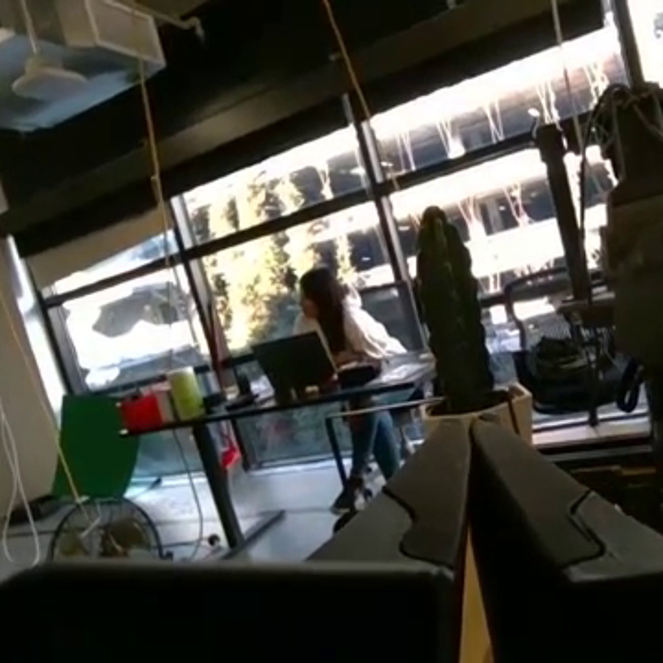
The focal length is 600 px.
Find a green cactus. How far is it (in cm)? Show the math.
Location: (448, 286)
Edges: (423, 314), (477, 305)
Span in pixels = √((477 - 423)² + (314 - 305)²) = 55 px
Actual span ≈ 6.5 cm
Depth = focal length × actual span / span in pixels = 600 × 6.5 / 55 = 70.9 cm
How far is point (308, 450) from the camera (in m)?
3.753
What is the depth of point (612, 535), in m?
0.063
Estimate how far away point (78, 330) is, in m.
4.278
